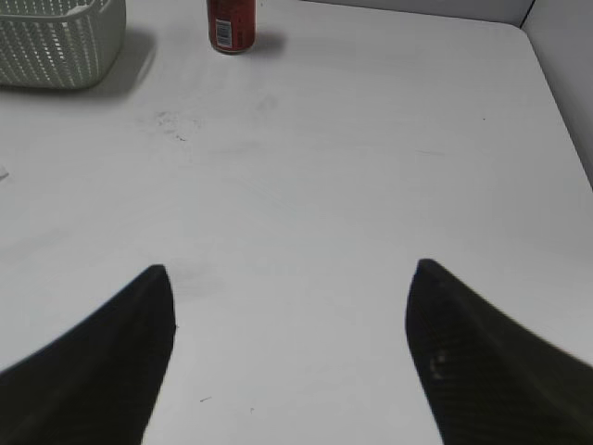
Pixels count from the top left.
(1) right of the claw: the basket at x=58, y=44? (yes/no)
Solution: No
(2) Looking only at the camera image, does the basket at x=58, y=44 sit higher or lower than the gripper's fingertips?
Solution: In the camera image, the basket at x=58, y=44 appears higher than the gripper's fingertips.
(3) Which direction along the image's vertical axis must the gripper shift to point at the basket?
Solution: Up in the wrist-cam view.
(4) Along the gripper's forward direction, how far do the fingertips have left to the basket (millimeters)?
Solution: 342 millimeters from the fingertips.
